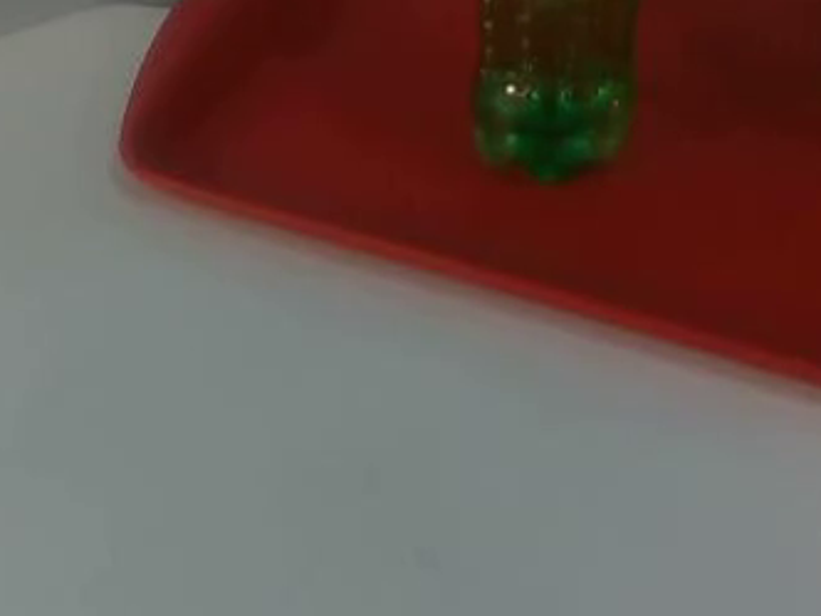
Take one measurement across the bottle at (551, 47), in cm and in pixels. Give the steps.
Real span ≈ 5.8 cm
Edges: (480, 47), (634, 47)
Span in pixels = 634 − 480 = 154 px
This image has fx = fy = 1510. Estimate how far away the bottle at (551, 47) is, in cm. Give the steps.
Distance from the camera = focal length × real span / span in pixels = 1510 × 5.8 / 154 = 56.9 cm
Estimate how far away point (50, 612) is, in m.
0.507
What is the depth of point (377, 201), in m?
0.623
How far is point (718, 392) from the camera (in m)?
0.538
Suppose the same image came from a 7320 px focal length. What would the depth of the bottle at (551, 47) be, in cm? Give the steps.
Distance from the camera = focal length × real span / span in pixels = 7320 × 5.8 / 154 = 275.7 cm
